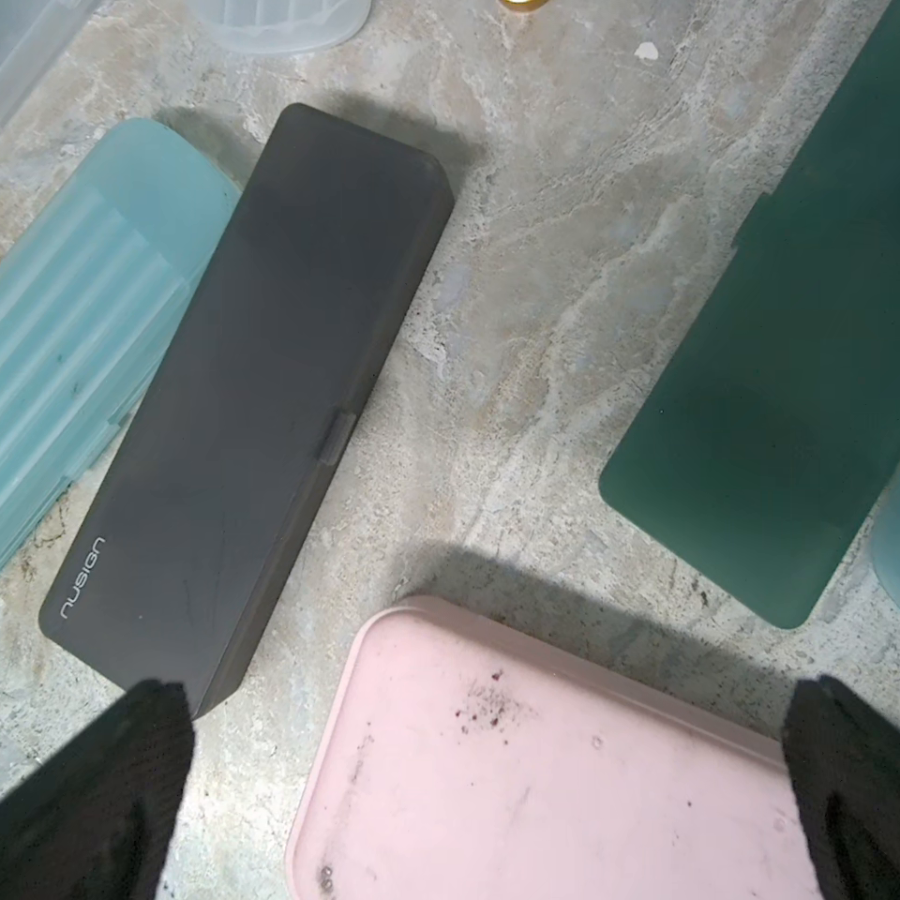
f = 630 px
Q1. Which side should I shove the black case at x=182, y=555 from, right or left, so it slides out of the frame across the more distant side edge?
A1. left

Q2. Swinging the camera to the right, is the black case at x=182, y=555 lost from view earlier or later than the middle of the current shot?
A2. earlier

